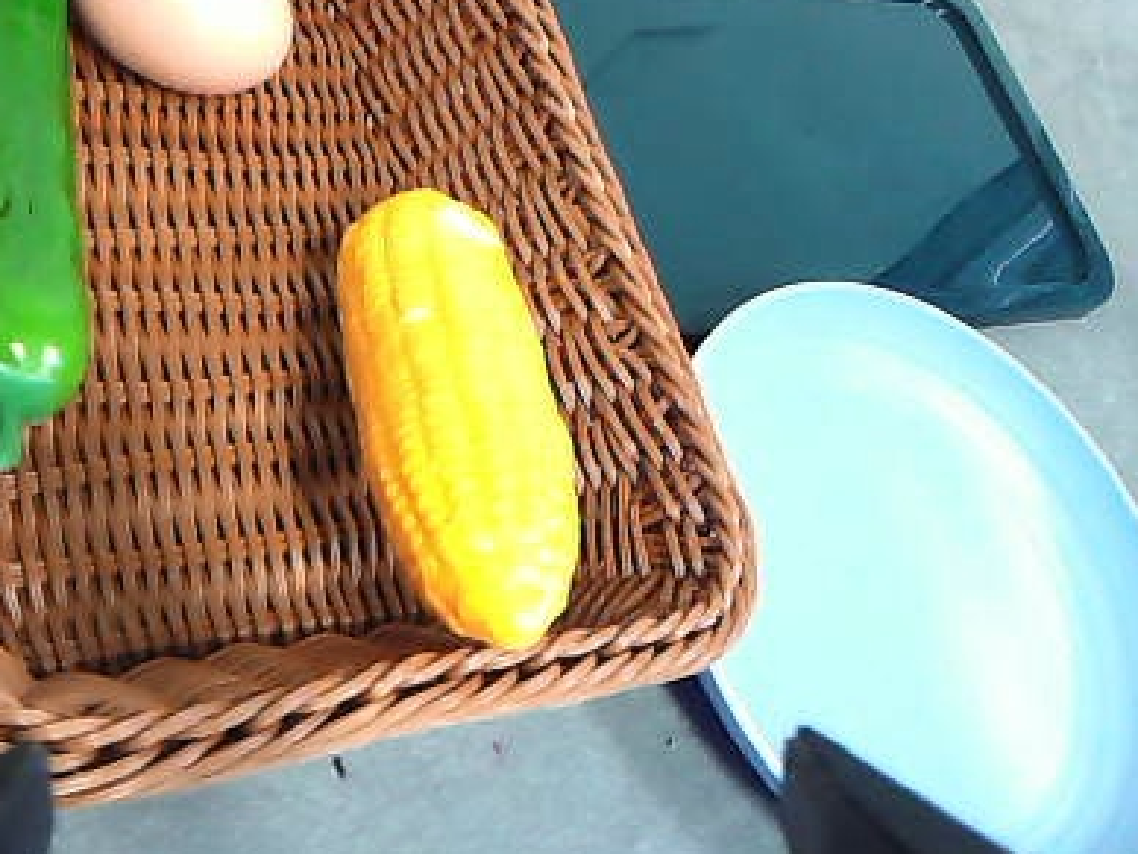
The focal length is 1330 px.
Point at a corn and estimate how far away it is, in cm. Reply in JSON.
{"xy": [467, 447], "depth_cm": 27.5}
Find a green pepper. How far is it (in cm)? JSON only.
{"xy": [10, 250], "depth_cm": 28.5}
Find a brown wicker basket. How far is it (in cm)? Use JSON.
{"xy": [168, 603], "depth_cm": 30.2}
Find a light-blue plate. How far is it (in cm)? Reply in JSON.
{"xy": [969, 611], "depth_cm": 42.8}
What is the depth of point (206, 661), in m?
0.29
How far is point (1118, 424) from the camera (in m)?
0.51
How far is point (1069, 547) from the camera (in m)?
0.46
